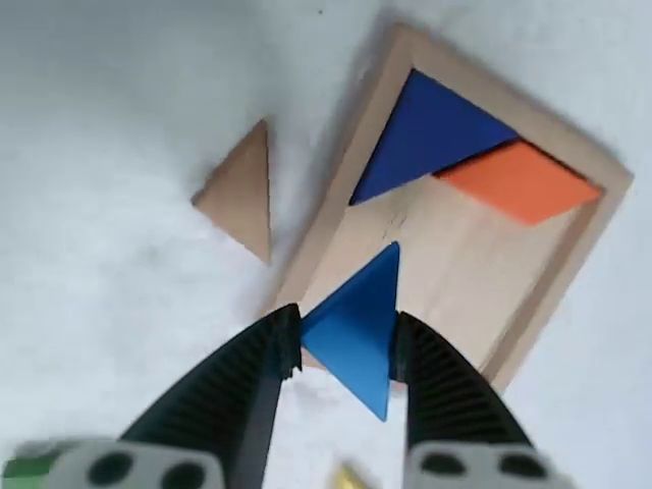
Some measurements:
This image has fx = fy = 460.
Input: closer to camera: the light blue triangle at (357, 326) or the tan triangle at (241, 193)?
A. the light blue triangle B. the tan triangle
Output: A. the light blue triangle
Input: If I'm looking through this camera, how far away is the dark blue triangle at (434, 131)?
A. 0.17 meters B. 0.33 meters C. 0.08 meters D. 0.04 meters
Output: A. 0.17 meters
Input: Is the point at (378, 460) more remote from the camera than the point at (220, 42)?
A. No B. Yes
Output: B. Yes
Input: What's the distance to the point at (246, 112) from the camera position?
A. 0.07 meters B. 0.15 meters
Output: B. 0.15 meters
Input: Depth reading at the point at (625, 256)?
A. 1.61 meters B. 0.23 meters C. 0.84 meters D. 0.44 meters
Output: B. 0.23 meters
Input: Depth to the point at (320, 408), please.
A. 0.21 meters B. 0.35 meters
Output: A. 0.21 meters
